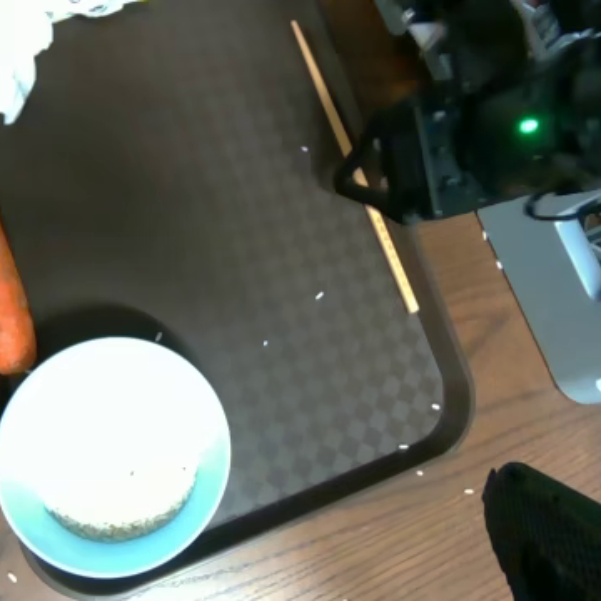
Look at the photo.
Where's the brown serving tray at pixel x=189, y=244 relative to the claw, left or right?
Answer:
Left.
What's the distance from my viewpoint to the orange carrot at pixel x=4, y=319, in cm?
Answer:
30.1 cm.
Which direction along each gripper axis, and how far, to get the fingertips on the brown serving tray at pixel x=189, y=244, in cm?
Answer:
2.9 cm to the left; 5.3 cm down; 27.1 cm forward.
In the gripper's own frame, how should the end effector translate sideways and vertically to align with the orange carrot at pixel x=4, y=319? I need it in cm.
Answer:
12.7 cm to the left; 6.9 cm down.
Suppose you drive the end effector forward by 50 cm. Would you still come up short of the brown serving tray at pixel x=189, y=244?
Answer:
No.
